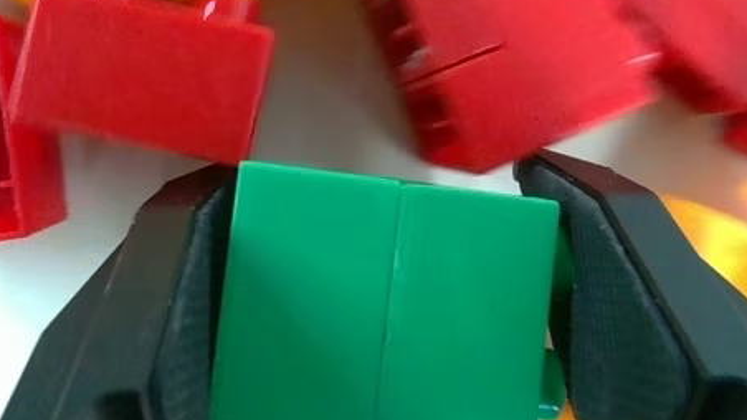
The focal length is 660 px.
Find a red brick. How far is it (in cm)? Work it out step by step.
Location: (137, 71)
Endpoints: (25, 38), (265, 85)
Apparent span = √((265 - 25)² + (85 - 38)²) = 245 px
Actual span ≈ 3.0 cm
Depth = focal length · actual span / apparent span = 660 · 3.0 / 245 = 8.1 cm
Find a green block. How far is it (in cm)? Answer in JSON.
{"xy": [387, 321], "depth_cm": 7.9}
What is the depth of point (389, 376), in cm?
7.8
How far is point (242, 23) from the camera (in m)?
0.084
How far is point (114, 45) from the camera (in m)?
0.081
